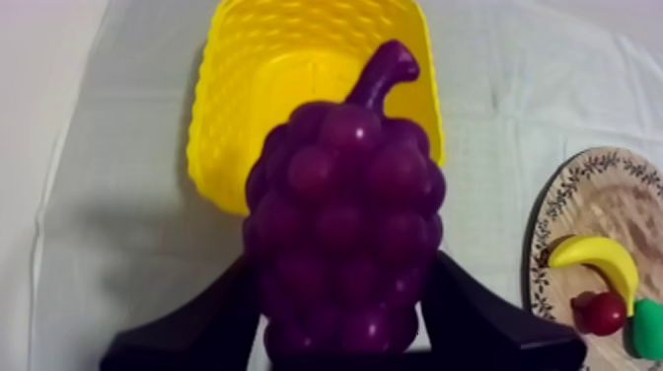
Q1. Find a banana and give the pixel.
A1. <596, 262>

Q2. How far away from the viewer does the small red fruit sit? Tell me briefly.
A2. About 12.4 inches.

Q3. Find a round wooden board and give the pixel.
A3. <552, 212>

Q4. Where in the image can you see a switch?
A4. This photo doesn't show any switch.

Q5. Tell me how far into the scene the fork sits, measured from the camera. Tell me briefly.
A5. This photo doesn't show any fork.

Q6. Give the 3D distance separating pixel <43, 192> and the yellow basket @ <222, 118>. Tell me briefly.
A6. Just about 10.2 inches.

